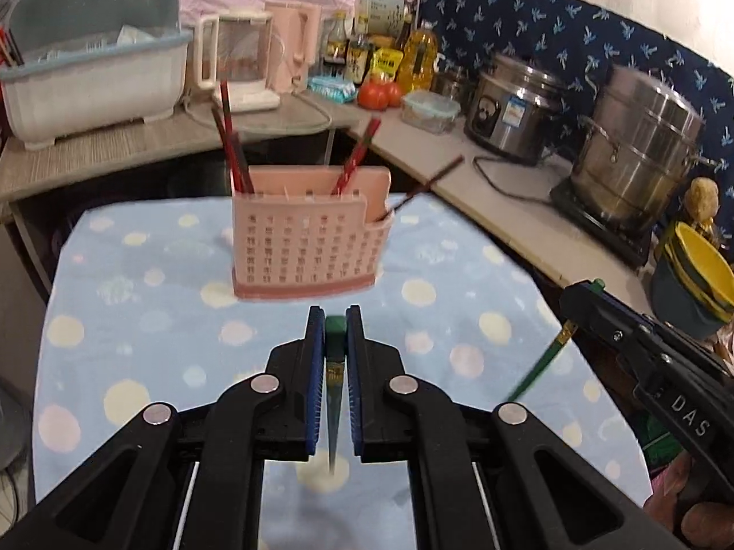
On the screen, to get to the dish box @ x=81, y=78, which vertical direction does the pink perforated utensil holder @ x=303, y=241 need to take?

Up.

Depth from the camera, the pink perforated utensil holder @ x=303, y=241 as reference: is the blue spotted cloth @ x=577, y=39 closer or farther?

Farther.

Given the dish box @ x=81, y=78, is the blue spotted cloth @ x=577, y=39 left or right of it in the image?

Right.

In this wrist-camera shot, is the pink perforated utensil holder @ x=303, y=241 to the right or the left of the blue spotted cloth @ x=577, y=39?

Left.

